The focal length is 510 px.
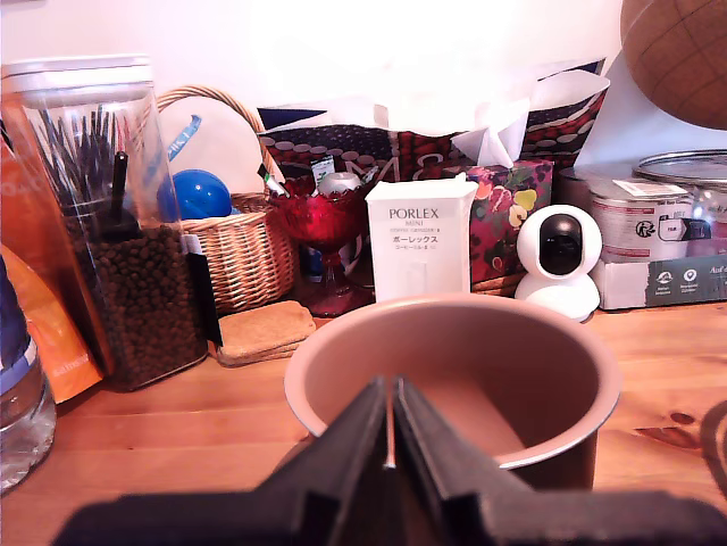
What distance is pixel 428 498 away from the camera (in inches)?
3.23

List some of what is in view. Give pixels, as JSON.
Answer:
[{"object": "wicker basket", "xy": [232, 245]}, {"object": "clear jar", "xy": [109, 217]}]

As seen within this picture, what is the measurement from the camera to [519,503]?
0.06 m

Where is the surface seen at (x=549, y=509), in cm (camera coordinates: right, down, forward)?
(1.9, 2.5, 5.4)

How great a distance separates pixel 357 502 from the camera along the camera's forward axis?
0.281 feet

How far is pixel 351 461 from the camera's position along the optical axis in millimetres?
88

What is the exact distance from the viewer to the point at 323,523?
6.5 cm

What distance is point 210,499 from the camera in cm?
5.8

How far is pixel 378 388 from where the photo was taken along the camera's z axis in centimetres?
12.1

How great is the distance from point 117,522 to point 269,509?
1.6 centimetres

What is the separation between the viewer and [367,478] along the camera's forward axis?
9.5 centimetres

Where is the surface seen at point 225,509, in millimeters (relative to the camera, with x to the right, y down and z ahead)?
(-16, 26, 56)
